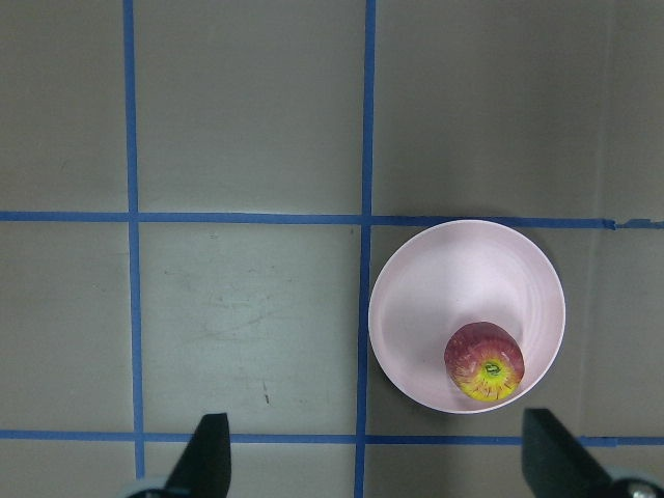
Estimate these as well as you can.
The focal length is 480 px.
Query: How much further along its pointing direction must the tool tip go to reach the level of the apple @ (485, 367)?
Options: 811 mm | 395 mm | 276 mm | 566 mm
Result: 276 mm
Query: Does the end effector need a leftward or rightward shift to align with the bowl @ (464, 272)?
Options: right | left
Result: right
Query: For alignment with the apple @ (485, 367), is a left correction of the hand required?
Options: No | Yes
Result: No
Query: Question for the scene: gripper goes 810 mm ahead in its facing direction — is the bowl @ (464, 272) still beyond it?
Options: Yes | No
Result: No
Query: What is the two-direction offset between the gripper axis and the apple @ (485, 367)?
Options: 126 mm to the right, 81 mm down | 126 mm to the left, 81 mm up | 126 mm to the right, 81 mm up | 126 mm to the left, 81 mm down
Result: 126 mm to the right, 81 mm down
